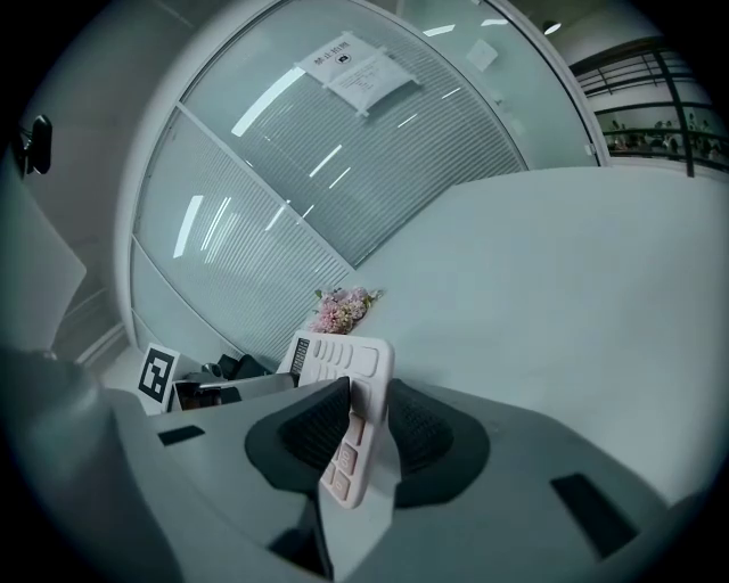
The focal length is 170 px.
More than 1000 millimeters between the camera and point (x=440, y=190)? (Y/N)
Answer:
N
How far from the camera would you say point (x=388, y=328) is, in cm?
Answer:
27.9 centimeters
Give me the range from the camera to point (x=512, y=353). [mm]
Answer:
114 millimeters
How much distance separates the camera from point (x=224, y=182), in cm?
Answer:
66.0 centimeters
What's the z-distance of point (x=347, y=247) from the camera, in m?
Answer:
0.827 meters
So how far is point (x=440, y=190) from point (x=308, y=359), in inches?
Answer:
34.2 inches
